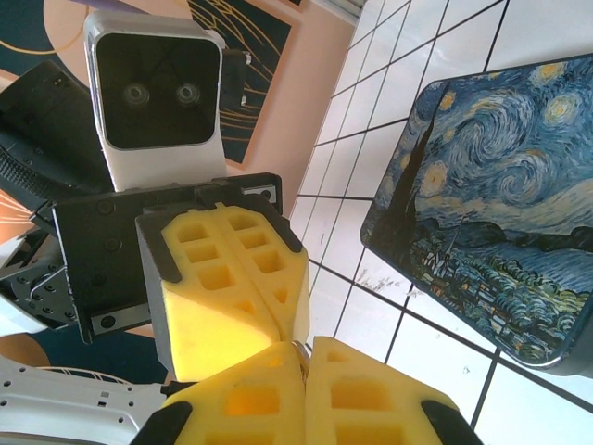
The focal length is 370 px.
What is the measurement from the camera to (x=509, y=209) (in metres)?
0.168

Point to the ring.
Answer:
(299, 349)

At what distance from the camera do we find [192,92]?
0.137 meters

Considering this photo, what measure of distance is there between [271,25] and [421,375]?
71.2 cm

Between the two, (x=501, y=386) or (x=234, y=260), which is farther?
(x=501, y=386)

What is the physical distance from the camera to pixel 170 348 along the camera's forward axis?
0.358 feet

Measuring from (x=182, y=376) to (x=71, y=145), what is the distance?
142mm

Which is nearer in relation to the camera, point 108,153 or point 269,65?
point 108,153

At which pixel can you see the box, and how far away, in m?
[491, 222], 0.174 m

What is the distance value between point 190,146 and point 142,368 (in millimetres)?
691

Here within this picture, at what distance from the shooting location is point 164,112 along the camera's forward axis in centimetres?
13.7

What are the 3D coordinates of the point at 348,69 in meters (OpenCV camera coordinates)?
(0.097, -0.289, 0.669)

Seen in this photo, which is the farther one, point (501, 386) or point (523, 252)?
point (501, 386)

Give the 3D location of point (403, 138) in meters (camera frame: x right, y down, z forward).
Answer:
(0.080, -0.065, 0.272)

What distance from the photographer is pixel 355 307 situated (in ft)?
1.301

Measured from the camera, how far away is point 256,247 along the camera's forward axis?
12.5 cm

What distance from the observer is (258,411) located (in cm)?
7.3

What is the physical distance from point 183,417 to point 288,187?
723 millimetres

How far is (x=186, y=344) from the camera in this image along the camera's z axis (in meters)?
0.106
